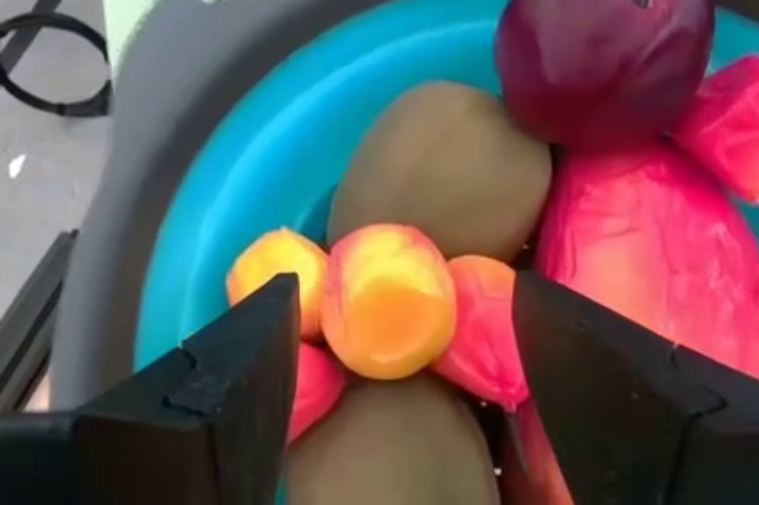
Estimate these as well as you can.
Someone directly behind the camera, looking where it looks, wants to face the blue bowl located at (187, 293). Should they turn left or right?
Left
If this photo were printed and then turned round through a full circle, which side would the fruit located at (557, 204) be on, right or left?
Right
